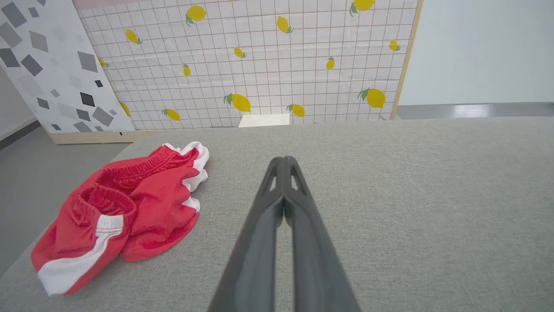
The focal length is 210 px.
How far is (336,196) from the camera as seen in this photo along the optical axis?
27.2 centimetres

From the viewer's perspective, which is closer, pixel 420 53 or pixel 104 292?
pixel 104 292

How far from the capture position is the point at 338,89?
875mm

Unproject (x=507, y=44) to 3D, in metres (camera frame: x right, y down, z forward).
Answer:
(1.046, -0.464, 0.891)

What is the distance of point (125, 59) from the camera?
848 millimetres

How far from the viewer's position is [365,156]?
1.097ft

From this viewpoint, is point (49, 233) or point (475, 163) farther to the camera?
point (475, 163)

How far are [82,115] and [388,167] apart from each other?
4.432 feet

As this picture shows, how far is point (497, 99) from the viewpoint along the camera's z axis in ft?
3.416

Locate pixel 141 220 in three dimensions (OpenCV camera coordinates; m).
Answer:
(-0.146, 0.080, 0.227)

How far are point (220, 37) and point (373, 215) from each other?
2.614 ft

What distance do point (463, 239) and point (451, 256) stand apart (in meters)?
0.028

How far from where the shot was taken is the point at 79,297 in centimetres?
20.1

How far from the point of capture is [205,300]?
191 millimetres

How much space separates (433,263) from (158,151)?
340mm

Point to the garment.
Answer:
(116,212)

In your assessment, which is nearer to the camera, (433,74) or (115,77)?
(115,77)

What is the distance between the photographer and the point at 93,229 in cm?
20.9
